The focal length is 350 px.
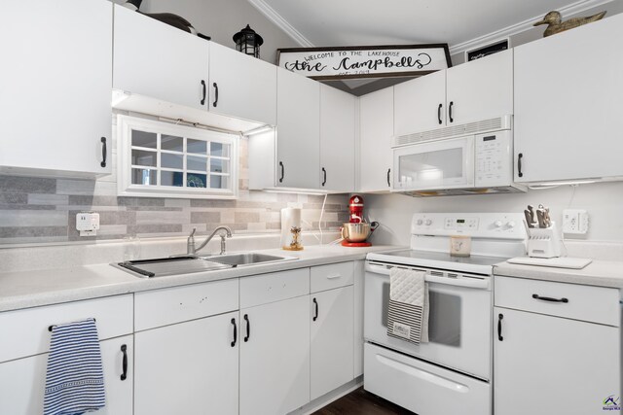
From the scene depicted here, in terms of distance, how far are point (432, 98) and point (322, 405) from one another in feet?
7.14

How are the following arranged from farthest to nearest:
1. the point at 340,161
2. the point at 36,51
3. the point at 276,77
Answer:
the point at 340,161
the point at 276,77
the point at 36,51

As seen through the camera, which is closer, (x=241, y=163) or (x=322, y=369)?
(x=322, y=369)

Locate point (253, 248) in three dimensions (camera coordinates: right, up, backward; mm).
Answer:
(-408, -288, -2434)

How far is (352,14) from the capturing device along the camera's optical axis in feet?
8.37

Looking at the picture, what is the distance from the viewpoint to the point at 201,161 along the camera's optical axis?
7.49 ft

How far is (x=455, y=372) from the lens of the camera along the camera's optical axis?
1.88 metres

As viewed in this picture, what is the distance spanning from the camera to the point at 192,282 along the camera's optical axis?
1.51 m

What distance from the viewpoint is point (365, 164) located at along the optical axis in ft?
9.43

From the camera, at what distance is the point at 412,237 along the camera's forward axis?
8.95 feet

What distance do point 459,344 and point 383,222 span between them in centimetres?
141

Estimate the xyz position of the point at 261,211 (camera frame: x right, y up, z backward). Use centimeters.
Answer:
(-38, -3, -260)

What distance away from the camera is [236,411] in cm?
168

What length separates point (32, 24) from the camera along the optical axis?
1398 millimetres

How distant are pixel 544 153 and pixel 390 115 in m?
1.10

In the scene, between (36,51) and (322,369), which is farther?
(322,369)

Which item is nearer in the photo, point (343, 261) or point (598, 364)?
point (598, 364)

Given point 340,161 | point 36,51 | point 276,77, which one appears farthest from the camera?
point 340,161

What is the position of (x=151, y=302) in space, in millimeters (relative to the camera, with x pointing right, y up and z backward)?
(-653, -389, -1407)

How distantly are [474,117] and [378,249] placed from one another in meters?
1.13

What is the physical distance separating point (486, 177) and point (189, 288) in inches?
71.0

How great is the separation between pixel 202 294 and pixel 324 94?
1771 millimetres

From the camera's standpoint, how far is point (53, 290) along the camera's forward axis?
1207 millimetres
